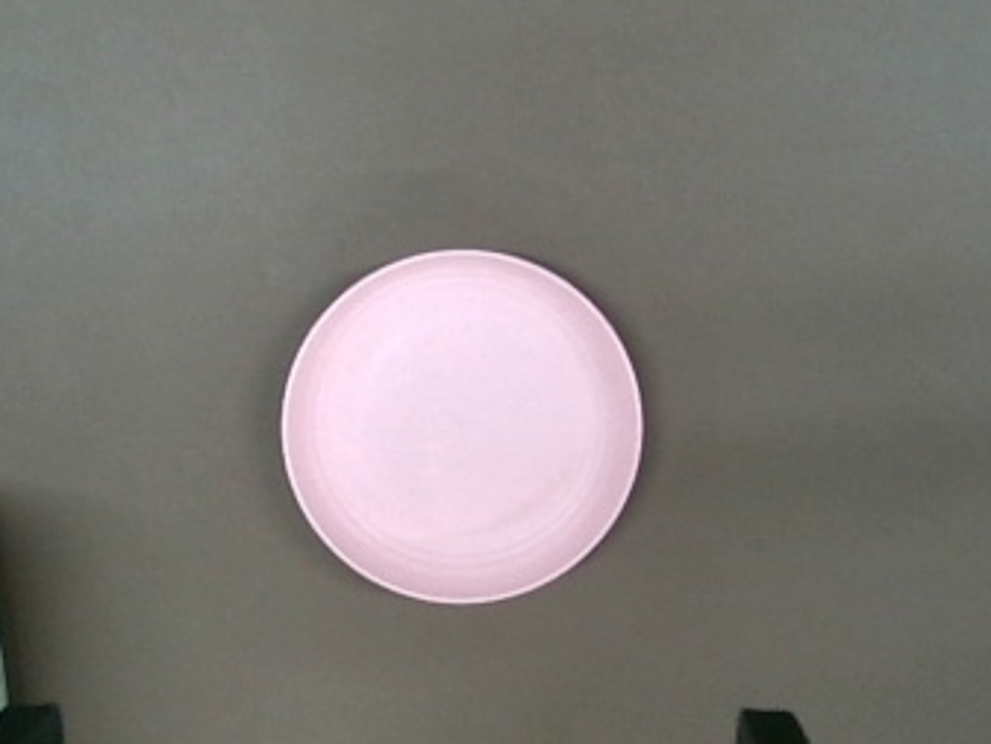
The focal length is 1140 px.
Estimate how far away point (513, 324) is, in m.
0.641
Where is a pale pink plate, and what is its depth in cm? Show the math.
Position in the image: (466, 416)
Endpoints: (283, 426), (642, 426)
Size in pixels = 642 - 283 = 359 px
Physical size: about 19.9 cm
Distance from the camera = focal length * physical size / size in pixels = 1140 * 19.9 / 359 = 63.2 cm
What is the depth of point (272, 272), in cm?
64.0
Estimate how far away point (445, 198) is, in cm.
63.4
